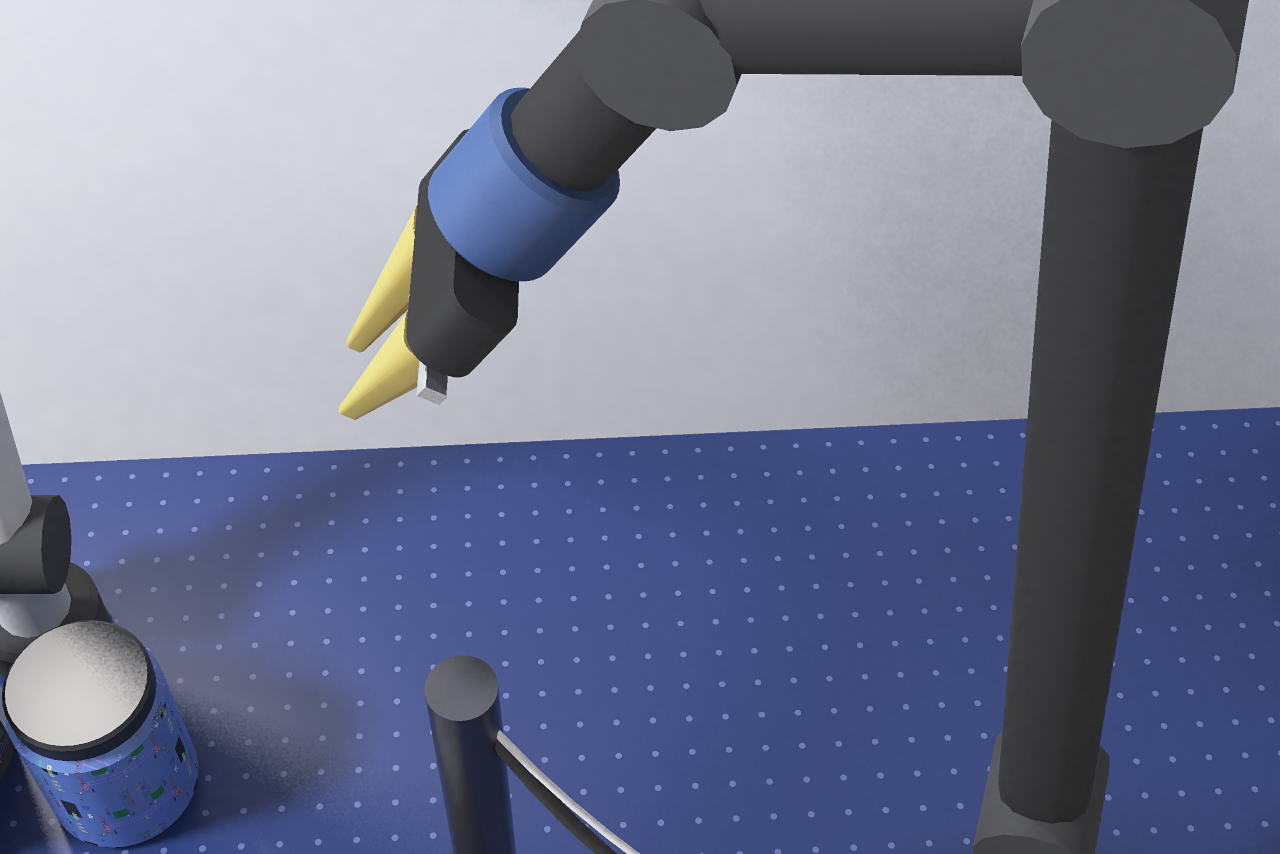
<question>Range to the jar @ column 100, row 733? Round it. Reply in plain English.</question>
<answer>Seen from the camera, the jar @ column 100, row 733 lies at a depth of 0.9 m.</answer>
<question>What's the 3D distance the point at column 140, row 799 to the point at column 1222, row 706? Round it. Reply in plain English.</question>
<answer>distance from the point at column 140, row 799 to the point at column 1222, row 706 is roughly 0.6 m</answer>
<question>Work out how far the point at column 820, row 414 is from the point at column 646, row 157. Round it. Reply in plain English.</question>
<answer>The distance of the point at column 820, row 414 from the point at column 646, row 157 is about 0.4 m.</answer>
<question>Depth estimate for the point at column 750, row 89, please. Round it. Reply in plain English.</question>
<answer>The distance from the camera to the point at column 750, row 89 is 1.3 m.</answer>
